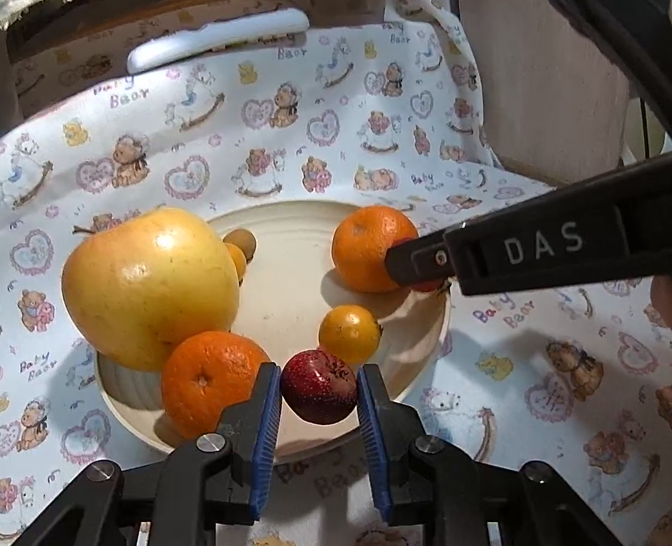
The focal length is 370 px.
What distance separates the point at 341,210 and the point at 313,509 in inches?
7.51

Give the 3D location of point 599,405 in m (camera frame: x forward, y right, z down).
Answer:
(0.140, 0.133, 0.065)

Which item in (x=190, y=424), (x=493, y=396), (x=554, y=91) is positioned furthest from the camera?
(x=554, y=91)

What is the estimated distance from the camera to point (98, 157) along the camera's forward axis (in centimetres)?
20.1

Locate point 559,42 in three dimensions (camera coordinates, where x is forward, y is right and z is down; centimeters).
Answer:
(25.8, 22.2, -22.4)

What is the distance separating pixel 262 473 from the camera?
0.243 ft

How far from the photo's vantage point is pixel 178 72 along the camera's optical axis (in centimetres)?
21.1

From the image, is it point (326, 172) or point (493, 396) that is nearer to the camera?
point (493, 396)

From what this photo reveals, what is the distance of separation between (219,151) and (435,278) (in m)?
0.201

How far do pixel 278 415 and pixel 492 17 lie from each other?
0.416 meters

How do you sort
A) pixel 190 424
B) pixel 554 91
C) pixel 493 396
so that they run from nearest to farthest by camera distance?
pixel 190 424 < pixel 493 396 < pixel 554 91

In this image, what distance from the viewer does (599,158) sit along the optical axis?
0.290m

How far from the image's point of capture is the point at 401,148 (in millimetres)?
361

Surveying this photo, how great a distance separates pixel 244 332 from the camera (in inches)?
7.76

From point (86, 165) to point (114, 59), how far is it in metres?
0.140

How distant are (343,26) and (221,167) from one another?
0.174m

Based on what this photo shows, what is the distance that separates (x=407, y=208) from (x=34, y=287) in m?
0.310

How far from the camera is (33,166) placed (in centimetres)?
17.1

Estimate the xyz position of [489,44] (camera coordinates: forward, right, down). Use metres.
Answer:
(0.322, 0.171, -0.250)

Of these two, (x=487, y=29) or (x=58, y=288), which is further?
(x=487, y=29)

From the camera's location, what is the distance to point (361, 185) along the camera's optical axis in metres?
0.345

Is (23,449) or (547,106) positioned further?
(547,106)

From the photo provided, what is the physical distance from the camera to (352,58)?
11.64 inches
